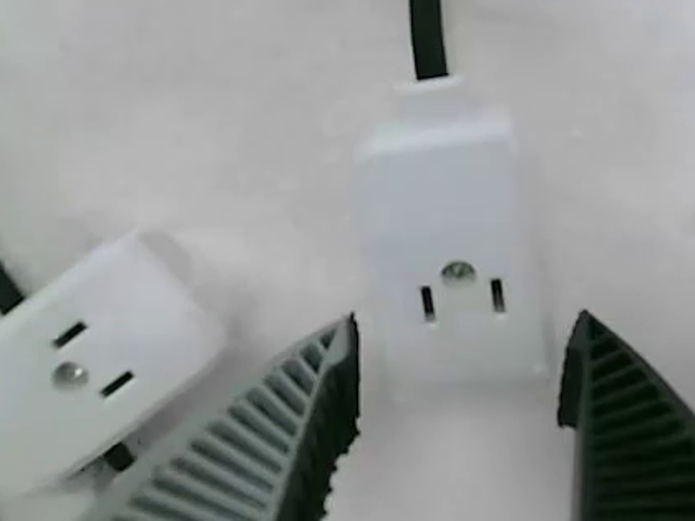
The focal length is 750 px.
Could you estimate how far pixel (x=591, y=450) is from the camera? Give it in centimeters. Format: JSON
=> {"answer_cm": 9.6}
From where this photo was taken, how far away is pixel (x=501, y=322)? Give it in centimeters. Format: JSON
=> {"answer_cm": 15.2}
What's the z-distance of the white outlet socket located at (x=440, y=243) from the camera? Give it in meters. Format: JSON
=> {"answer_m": 0.146}
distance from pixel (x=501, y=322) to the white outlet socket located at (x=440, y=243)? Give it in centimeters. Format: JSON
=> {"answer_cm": 2.2}
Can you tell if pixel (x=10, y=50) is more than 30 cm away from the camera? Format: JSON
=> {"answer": false}
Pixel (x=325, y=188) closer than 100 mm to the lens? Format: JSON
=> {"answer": false}
